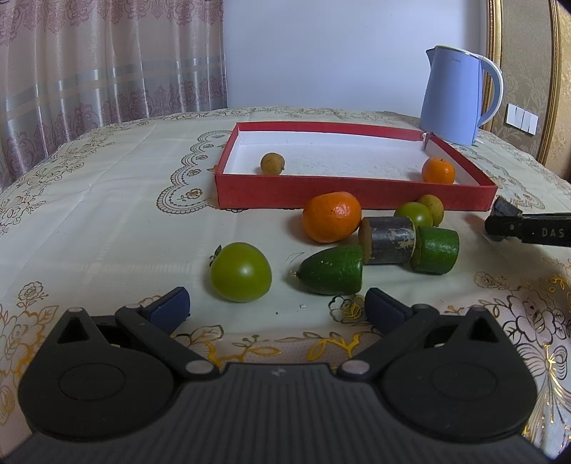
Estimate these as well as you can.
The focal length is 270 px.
1. Please tell me the depth of the spot at column 407, row 287 as seen from the camera.
A) 6.4 inches B) 3.2 inches
A) 6.4 inches
2. please estimate depth for the green tomato at column 239, row 271
A) 3.1 inches B) 5.6 inches
B) 5.6 inches
3. What's the z-distance of the spot at column 214, row 350 from the camera?
A) 2.7 inches B) 4.9 inches C) 16.1 inches D) 8.9 inches
B) 4.9 inches
